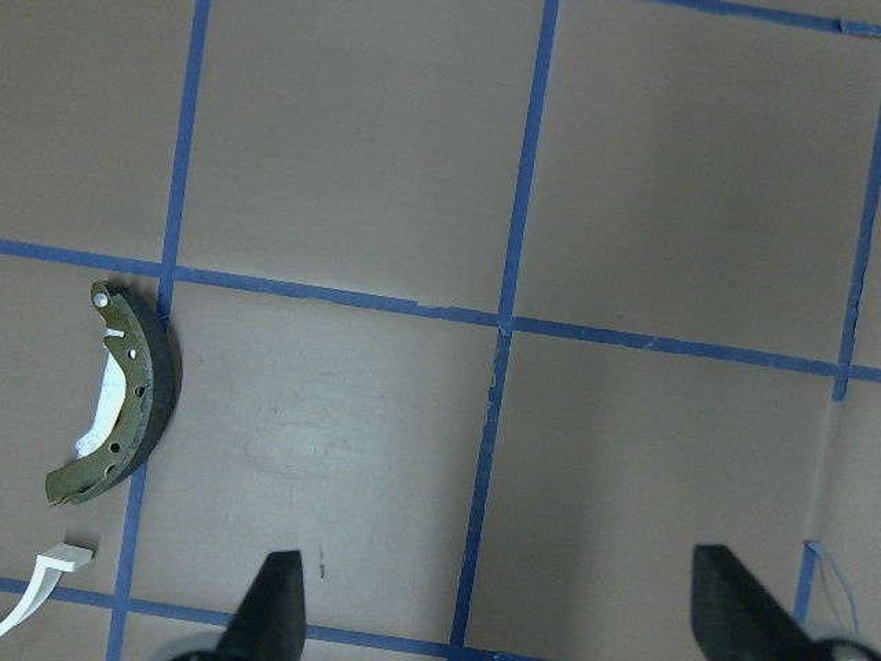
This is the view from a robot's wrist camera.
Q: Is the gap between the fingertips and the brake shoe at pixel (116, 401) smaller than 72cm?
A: yes
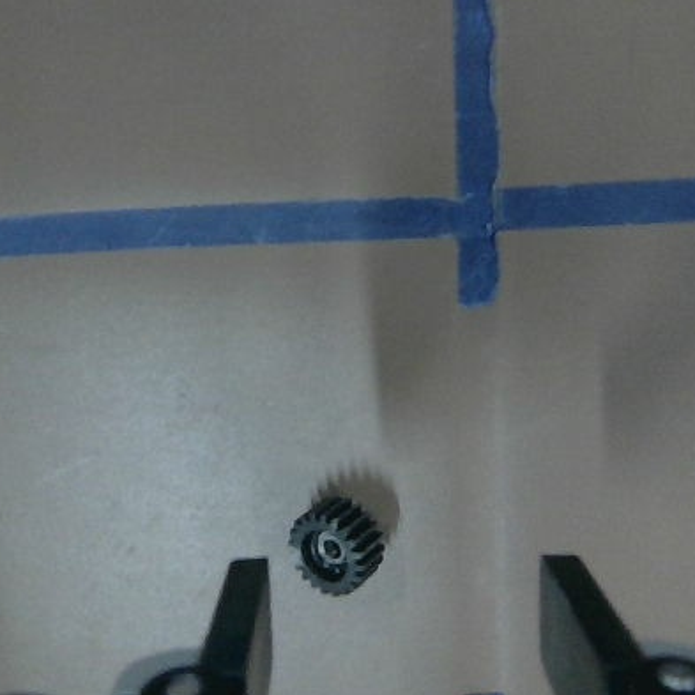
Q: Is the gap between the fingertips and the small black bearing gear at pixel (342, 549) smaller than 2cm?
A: no
